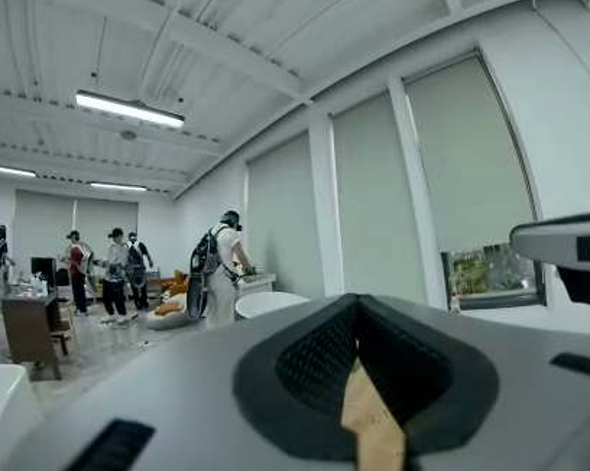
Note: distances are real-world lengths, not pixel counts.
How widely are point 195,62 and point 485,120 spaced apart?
2619 millimetres

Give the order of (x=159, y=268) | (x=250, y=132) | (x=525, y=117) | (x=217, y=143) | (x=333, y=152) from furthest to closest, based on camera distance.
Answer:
(x=159, y=268) > (x=217, y=143) > (x=250, y=132) > (x=333, y=152) > (x=525, y=117)

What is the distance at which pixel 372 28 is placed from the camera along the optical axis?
125.7cm

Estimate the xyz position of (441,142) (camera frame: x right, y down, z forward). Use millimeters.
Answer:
(1124, -701, 1330)

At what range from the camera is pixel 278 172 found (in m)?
2.85

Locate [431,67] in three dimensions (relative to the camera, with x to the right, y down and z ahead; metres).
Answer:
(1.142, -1.455, 1.284)

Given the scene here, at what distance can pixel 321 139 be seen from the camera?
2141 mm

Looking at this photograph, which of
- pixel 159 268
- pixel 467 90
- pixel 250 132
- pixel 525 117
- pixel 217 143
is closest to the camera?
pixel 525 117

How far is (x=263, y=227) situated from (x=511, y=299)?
2859 millimetres

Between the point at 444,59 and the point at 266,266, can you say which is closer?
the point at 444,59

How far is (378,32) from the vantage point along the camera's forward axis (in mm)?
1290

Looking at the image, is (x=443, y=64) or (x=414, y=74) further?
(x=414, y=74)

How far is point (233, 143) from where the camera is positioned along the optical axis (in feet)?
10.26

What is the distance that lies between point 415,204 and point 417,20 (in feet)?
5.09

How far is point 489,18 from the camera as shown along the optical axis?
0.72 metres

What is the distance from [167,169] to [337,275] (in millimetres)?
4244

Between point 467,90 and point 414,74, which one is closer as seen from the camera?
point 467,90

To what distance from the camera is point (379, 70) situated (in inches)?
60.30

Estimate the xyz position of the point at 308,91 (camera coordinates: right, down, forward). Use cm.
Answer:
(8.4, -146.5, 194.1)

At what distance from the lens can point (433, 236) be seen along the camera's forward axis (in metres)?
1.41

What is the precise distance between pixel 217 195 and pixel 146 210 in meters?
2.35

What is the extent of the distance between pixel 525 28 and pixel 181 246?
6.73 metres

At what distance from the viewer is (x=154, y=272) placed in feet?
16.68
